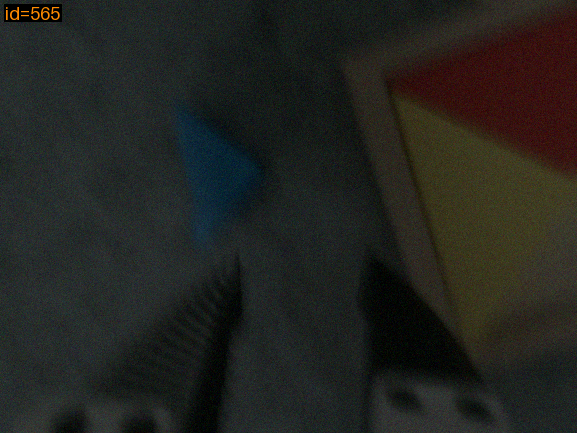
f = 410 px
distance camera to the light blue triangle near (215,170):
13 cm
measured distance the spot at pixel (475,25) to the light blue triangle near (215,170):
9 cm
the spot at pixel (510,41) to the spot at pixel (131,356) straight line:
13 cm
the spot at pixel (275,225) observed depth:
14 cm
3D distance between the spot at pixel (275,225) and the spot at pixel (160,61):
6 cm
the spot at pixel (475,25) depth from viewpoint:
12 cm
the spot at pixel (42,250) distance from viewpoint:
15 cm
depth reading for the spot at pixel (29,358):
16 cm
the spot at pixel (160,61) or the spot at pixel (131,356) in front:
The spot at pixel (131,356)
